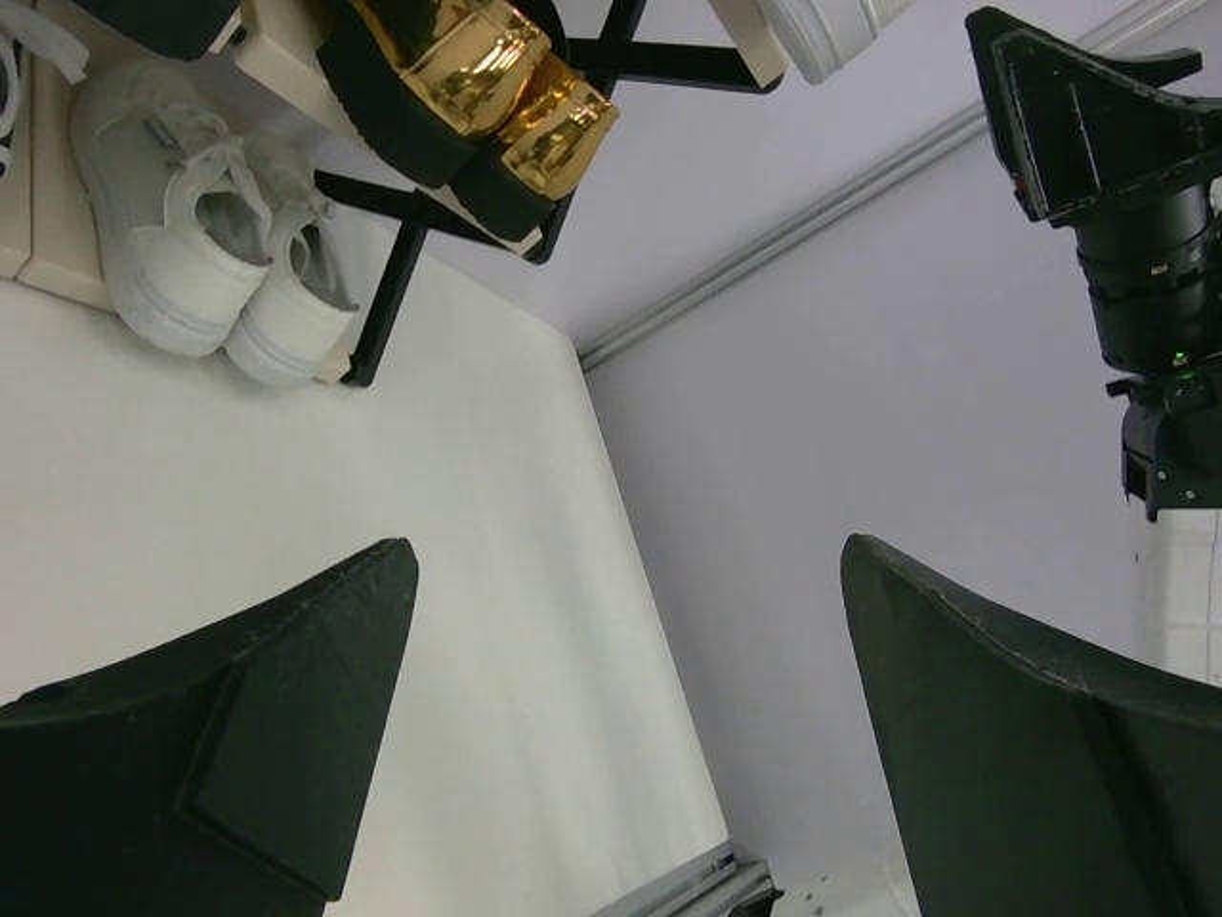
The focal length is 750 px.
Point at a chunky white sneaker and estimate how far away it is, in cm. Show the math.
Pixel: (180, 209)
Endpoints: (97, 225), (257, 187)
Size in the image = √((257 − 97)² + (225 − 187)²) = 164 px
Actual size ≈ 9.8 cm
Distance = focal length × actual size / size in the image = 750 × 9.8 / 164 = 44.8 cm
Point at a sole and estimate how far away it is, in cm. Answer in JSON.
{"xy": [417, 144], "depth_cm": 38.4}
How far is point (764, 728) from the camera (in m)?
0.915
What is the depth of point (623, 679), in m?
0.813
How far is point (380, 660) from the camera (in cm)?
13.0
